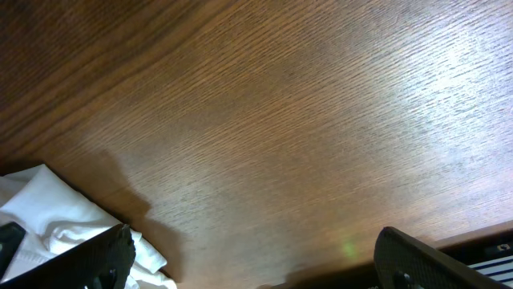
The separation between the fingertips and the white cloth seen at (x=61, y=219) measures 9 inches.
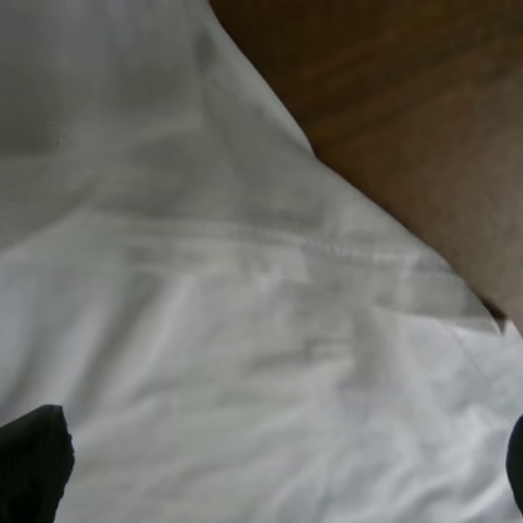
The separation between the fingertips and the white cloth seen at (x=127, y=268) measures 4 inches.
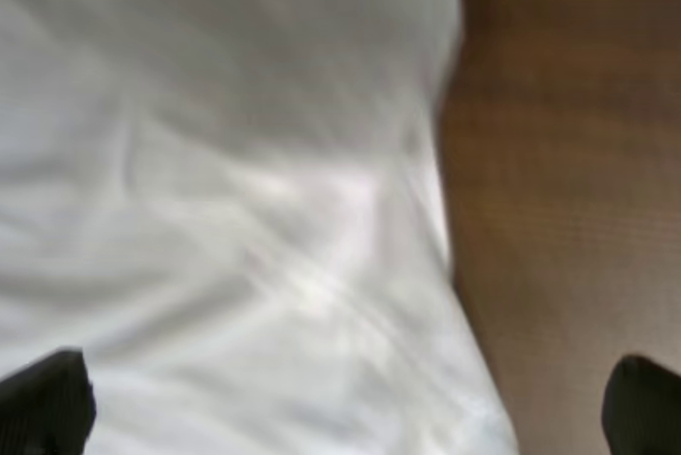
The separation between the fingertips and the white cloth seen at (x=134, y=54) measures 6 inches.
